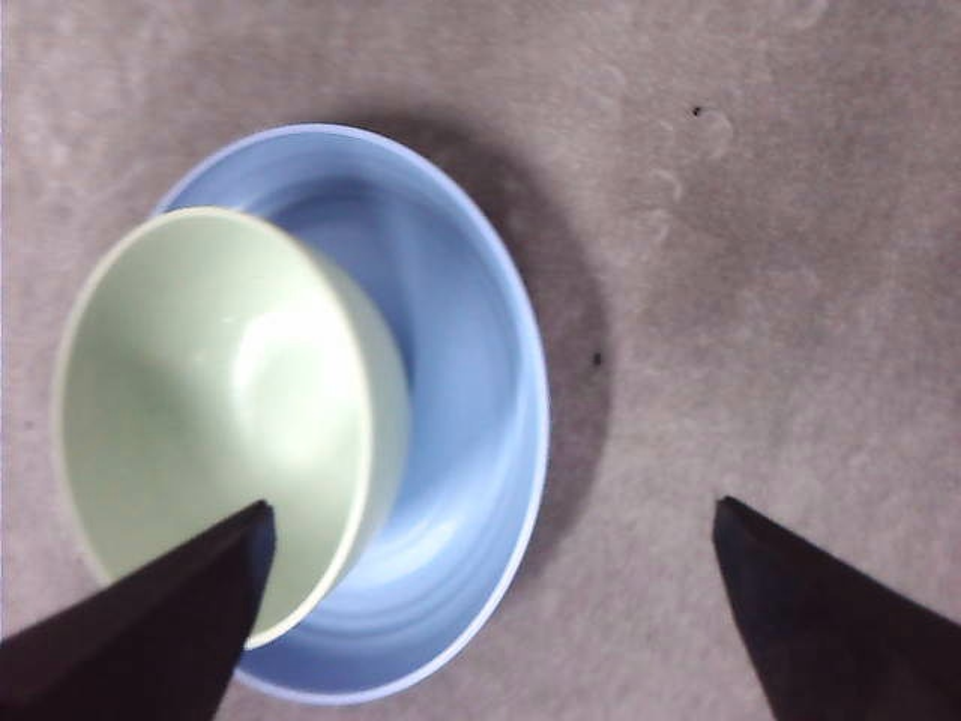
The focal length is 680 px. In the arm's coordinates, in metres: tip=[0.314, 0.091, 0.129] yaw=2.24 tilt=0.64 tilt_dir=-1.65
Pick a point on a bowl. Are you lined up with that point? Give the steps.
Bowl: at (210, 407)
Spot straight below the gripper: (648, 470)
Error right in the picture ≈ -0.174 m
Error up in the picture ≈ 0.015 m
Picture right, in the arm's axes = (cos(yaw), sin(yaw)) = (cos(2.24), sin(2.24)) = (-0.620, 0.784)
Picture up, in the arm's axes = (-sin(yaw), cos(yaw)) = (-0.784, -0.620)
Move = error right · picture right + error up · picture up = -0.174 · (-0.620, 0.784) + 0.015 · (-0.784, -0.620) = (0.096, -0.146) m
New position = tip + move = (0.314, 0.091) + (0.096, -0.146) = (0.410, -0.055) m
Length of the move = √(0.096² + (-0.146)²) = 0.175 m
Lined up (within 0.02 m)? 0.175 ≥ 0.02, so no
